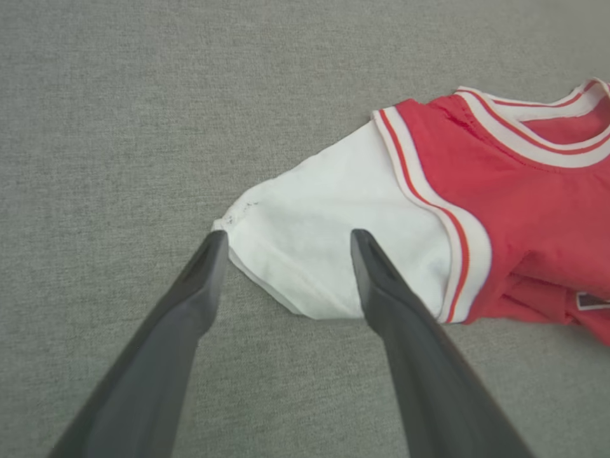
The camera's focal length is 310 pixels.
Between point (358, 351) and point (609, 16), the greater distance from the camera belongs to point (609, 16).
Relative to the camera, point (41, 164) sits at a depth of 140 millimeters.
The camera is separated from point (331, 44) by 210 millimeters.
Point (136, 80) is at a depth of 163 millimeters.
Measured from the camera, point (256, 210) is 164 millimeters away.
